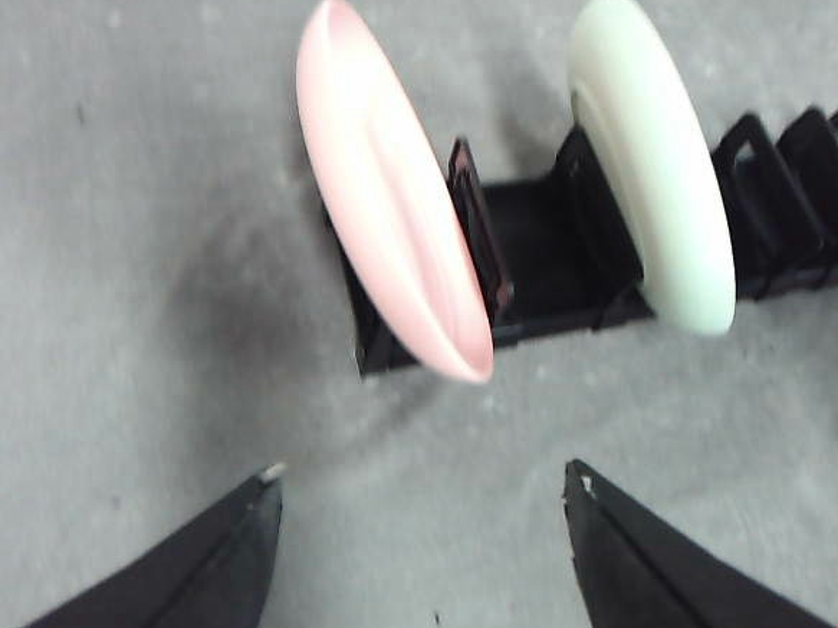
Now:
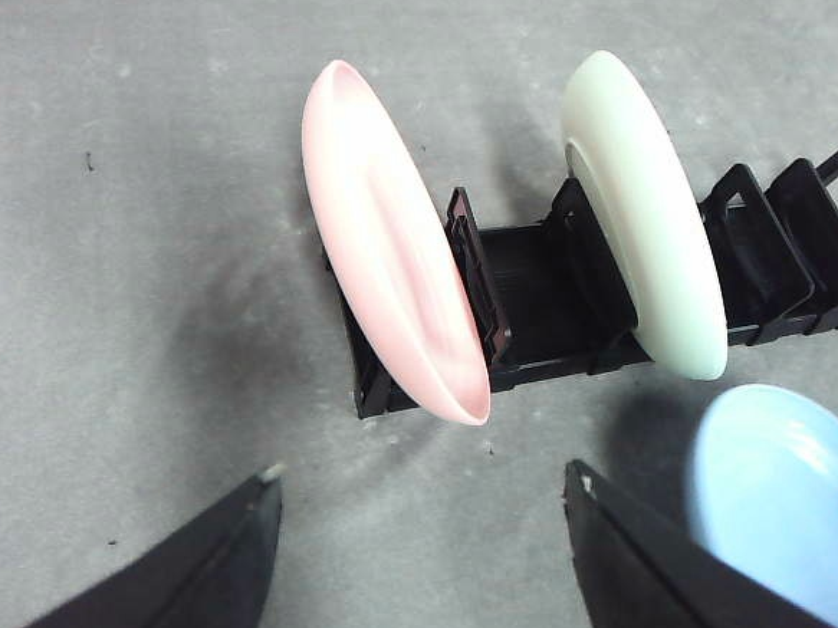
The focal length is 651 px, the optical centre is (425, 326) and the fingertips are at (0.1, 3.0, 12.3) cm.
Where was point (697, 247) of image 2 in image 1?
[707, 196]
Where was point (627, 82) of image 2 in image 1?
[638, 20]
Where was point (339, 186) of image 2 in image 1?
[336, 132]
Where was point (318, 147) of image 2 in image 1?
[314, 94]
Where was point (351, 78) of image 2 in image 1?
[347, 20]
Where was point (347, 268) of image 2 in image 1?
[346, 221]
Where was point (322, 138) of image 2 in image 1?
[319, 84]
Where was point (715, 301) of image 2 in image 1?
[723, 252]
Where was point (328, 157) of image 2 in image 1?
[324, 101]
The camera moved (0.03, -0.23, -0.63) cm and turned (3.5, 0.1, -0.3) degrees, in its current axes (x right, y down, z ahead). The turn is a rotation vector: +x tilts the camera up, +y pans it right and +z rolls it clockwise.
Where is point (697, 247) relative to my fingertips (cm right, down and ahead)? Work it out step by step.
Match in image 1: (707, 196)
Lens distortion: small
Corrected for the turn = (707, 196) rotated by (-3.5, -0.1, 0.3) degrees = (703, 238)
Parallax in y = 238 - 247 = -9 px, too small to triangulate
Depth by eye ≈ 29.9 cm
Right of the camera = (x - centre x) * depth / focal length = (697 - 425) * 29.9 / 651 = 12.5 cm
Down from the camera = (y - centre y) * depth / focal length = (247 - 326) * 29.9 / 651 = -3.6 cm
From the fingertips = (right, down, depth) - fingertips = (12.5, -3.6, 29.9) - (0.1, 3.0, 12.3) = (12.4, -6.6, 17.6) cm
Between the fingers? no
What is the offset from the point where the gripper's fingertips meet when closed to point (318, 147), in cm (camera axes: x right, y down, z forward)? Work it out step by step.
Match in image 1: (314, 94)
Lens distortion: small
Corrected for the turn = (314, 94) rotated by (-3.5, -0.1, 0.3) degrees = (316, 137)
Parallax in y = 137 - 147 = -10 px
Pixels from centre = 137 - 326 = -189 px
Depth = (focal length * move down - pixels from centre * move ahead) / parallax = (651 * (-0.23) - (-189) * (-0.63)) / (-10) = (-149.73 - 119.07) / (-10) = -268.8 / (-10) = 26.9 cm
Right of the camera = (x - centre x) * depth / focal length = (318 - 425) * 26.9 / 651 = -4.4 cm
Down from the camera = (y - centre y) * depth / focal length = (147 - 326) * 26.9 / 651 = -7.4 cm
From the fingertips = (right, down, depth) - fingertips = (-4.4, -7.4, 26.9) - (0.1, 3.0, 12.3) = (-4.5, -10.4, 14.6) cm
Between the fingers? no
